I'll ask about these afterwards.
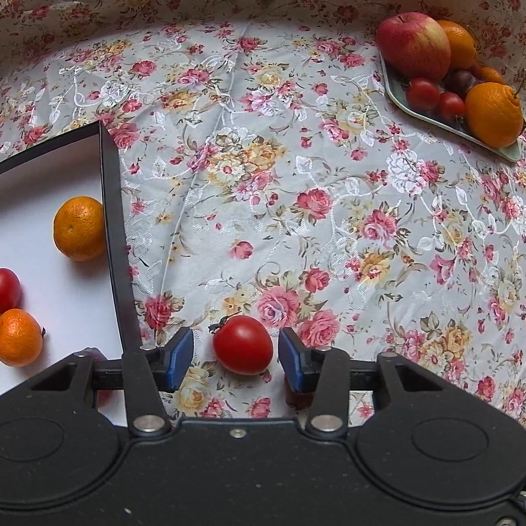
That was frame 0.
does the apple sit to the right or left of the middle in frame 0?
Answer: Right
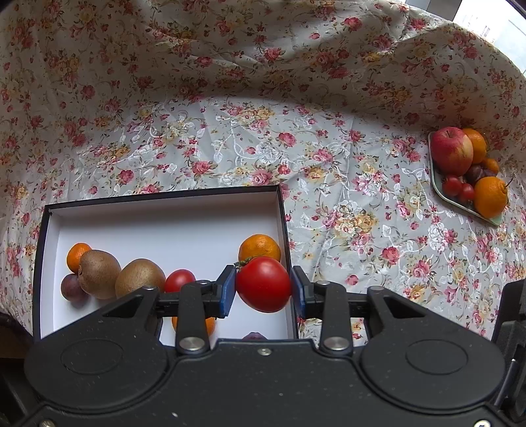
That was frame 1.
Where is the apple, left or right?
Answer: Right
